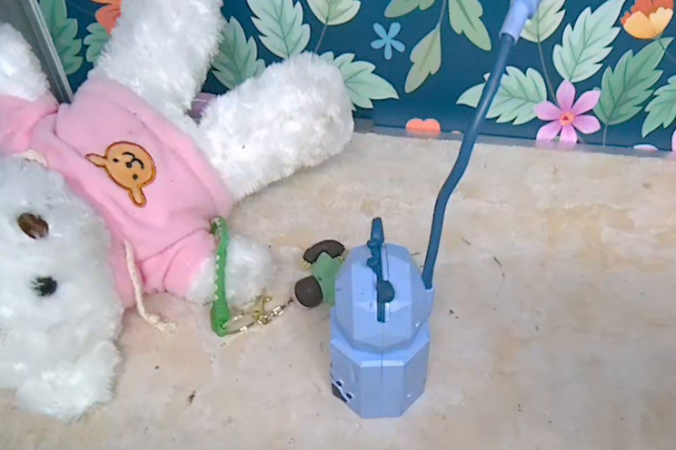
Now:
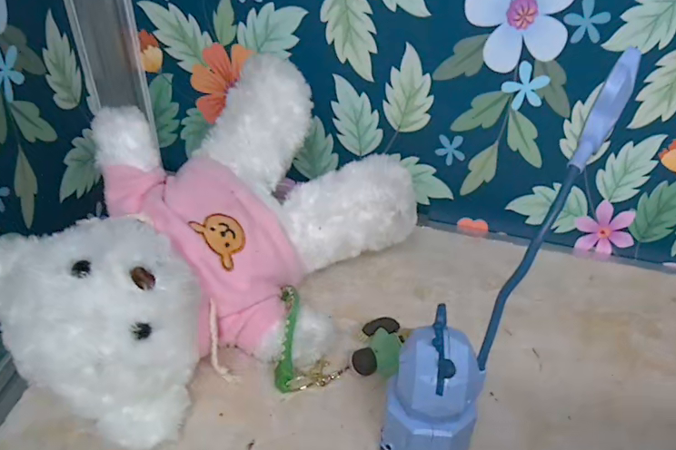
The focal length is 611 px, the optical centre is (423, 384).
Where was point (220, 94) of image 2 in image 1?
[116, 2]
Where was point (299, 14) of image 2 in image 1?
out of view
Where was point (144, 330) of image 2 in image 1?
[47, 285]
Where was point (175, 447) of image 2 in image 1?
[109, 409]
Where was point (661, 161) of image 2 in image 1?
[624, 28]
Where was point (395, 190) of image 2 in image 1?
[323, 93]
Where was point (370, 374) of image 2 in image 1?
[316, 305]
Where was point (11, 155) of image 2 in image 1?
out of view
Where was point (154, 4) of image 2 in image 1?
out of view
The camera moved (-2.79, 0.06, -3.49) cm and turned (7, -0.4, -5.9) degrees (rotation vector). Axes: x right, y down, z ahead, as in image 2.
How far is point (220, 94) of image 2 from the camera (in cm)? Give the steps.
Same point in image 1: (116, 2)
Lens distortion: small, but non-square pixels can throw off triangulation
Estimated depth ~ 58.0 cm
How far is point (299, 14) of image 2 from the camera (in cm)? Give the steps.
Same point in image 1: out of view, so can't triangulate
Estimated depth ~ 52.6 cm
